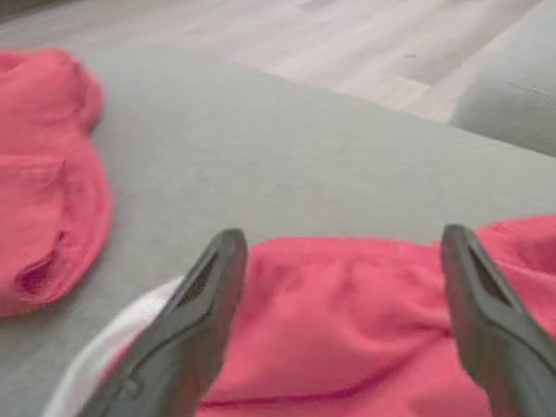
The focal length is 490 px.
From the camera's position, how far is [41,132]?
0.31 m

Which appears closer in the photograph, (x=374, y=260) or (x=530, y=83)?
(x=374, y=260)

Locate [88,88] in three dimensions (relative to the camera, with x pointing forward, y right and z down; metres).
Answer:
(0.380, -0.140, -0.089)

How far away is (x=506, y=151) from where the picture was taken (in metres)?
0.33

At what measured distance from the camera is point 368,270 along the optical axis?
0.577 ft

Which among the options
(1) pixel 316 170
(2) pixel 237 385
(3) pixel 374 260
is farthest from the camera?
(1) pixel 316 170

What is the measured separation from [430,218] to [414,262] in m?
0.09

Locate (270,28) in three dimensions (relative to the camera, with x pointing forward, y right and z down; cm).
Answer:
(164.1, -2.5, -60.4)

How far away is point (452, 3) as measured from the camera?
1.76 m

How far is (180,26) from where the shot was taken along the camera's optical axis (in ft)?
5.58

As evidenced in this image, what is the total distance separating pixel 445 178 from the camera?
11.90 inches

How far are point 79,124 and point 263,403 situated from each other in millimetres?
240

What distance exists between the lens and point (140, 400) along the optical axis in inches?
2.71

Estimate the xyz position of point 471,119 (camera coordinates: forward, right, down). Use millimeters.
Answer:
(547, 226, -105)

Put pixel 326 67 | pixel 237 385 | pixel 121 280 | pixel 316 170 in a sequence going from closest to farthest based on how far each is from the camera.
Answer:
pixel 237 385 → pixel 121 280 → pixel 316 170 → pixel 326 67

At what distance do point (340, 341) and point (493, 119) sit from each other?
45.3 cm

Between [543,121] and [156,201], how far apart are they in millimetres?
407

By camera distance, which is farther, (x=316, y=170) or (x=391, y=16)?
(x=391, y=16)

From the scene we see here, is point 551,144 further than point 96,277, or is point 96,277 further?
point 551,144

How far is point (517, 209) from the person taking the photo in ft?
0.89

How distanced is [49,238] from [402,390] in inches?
7.90

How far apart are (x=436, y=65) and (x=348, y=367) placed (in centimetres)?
133.1

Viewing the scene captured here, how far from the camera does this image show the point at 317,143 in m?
0.35
